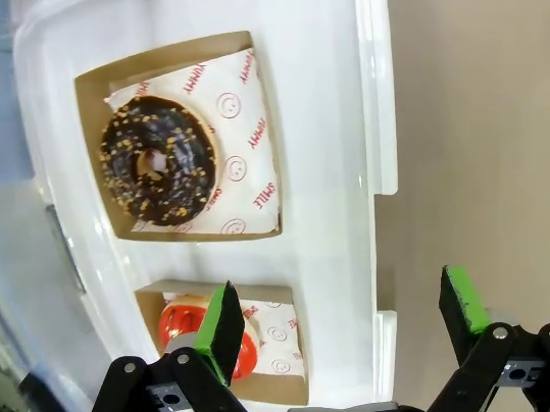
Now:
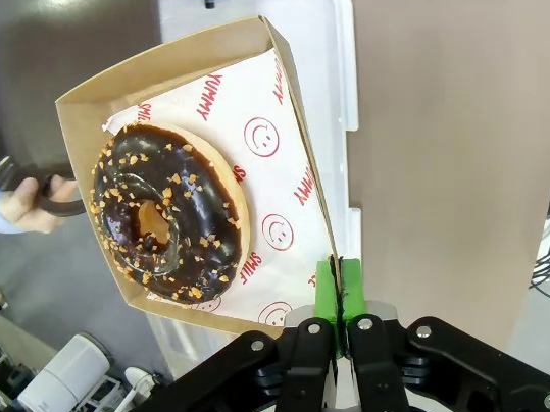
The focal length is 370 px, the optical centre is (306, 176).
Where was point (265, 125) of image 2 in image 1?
moved
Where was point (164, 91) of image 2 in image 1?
moved
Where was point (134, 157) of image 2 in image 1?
moved
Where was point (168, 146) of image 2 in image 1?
moved
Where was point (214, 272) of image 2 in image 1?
moved
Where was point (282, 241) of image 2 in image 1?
moved
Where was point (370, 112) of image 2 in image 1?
[412, 157]
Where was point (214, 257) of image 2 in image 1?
moved
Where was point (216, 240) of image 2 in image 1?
moved
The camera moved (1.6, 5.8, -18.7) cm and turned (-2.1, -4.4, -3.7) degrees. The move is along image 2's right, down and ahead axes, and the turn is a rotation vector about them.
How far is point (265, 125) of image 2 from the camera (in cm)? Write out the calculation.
Match in image 1: it moved, so can't triangulate
Depth ≈ 14.7 cm
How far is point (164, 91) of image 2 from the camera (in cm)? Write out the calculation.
Match in image 1: it moved, so can't triangulate
Depth ≈ 16.2 cm
